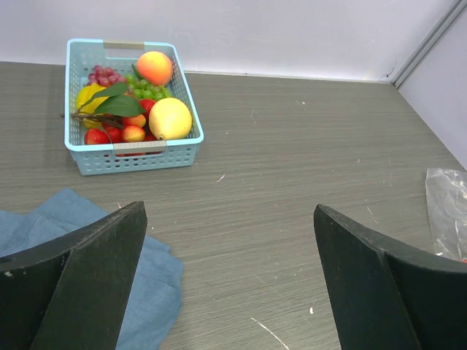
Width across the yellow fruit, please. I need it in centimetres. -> 7.2 cm
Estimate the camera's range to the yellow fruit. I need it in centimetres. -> 47.1 cm
